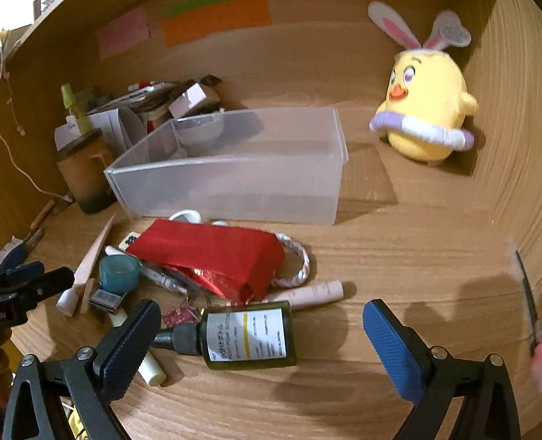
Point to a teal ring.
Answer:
[119,274]

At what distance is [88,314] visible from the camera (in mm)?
146

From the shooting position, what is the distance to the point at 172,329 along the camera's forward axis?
13.0 centimetres

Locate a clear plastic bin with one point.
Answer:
(227, 179)

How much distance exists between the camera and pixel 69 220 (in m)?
0.30

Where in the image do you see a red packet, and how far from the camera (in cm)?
[208,253], 16.9 cm

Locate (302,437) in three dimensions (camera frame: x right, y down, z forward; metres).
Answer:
(0.020, 0.126, 0.095)

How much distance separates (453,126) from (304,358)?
1.050 ft

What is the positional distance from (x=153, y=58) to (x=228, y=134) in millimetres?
266

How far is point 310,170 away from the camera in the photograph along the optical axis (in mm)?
190

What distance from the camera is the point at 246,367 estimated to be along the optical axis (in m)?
0.12

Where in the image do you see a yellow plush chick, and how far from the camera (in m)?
(424, 106), 0.235 m

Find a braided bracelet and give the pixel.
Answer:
(301,264)

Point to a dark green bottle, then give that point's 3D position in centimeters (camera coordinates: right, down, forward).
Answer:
[250, 334], at (-1.0, 6.0, 11.5)

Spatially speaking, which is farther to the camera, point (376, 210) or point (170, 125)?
point (170, 125)

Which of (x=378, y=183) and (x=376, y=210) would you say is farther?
(x=378, y=183)

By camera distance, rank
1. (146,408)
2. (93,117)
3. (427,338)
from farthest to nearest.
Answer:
(93,117)
(427,338)
(146,408)

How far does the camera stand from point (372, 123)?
31.9 centimetres

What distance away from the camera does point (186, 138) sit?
359 mm

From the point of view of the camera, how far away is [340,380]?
0.12 meters

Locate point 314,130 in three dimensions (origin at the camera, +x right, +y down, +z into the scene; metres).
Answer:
(0.061, -0.126, 0.317)

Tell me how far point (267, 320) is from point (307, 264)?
7.8 cm
